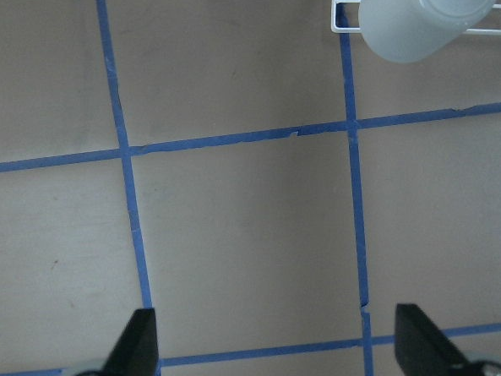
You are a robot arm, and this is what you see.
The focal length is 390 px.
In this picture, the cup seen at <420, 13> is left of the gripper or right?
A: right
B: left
A
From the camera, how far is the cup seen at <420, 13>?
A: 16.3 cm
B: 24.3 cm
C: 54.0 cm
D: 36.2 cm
B
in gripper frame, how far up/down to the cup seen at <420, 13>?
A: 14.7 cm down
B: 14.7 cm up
B
